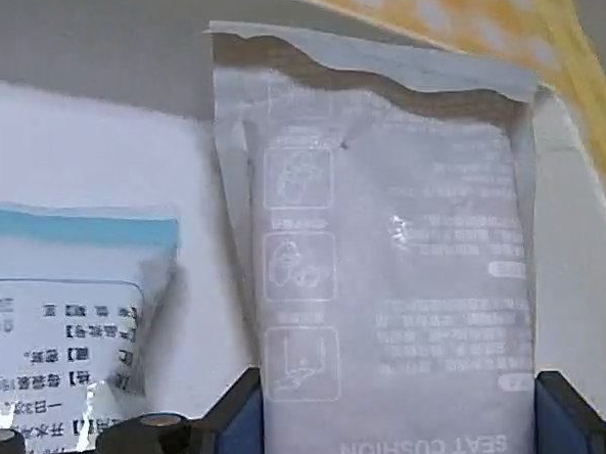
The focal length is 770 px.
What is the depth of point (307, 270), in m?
0.14
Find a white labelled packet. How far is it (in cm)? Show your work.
Position in the image: (380, 171)
Edges: (253, 311), (532, 306)
Size in the image = √((532 - 253)² + (311 - 306)²) = 279 px
True size ≈ 5.1 cm
Depth = focal length × true size / size in the image = 770 × 5.1 / 279 = 14.1 cm
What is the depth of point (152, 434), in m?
0.10
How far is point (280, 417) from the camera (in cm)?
12.8
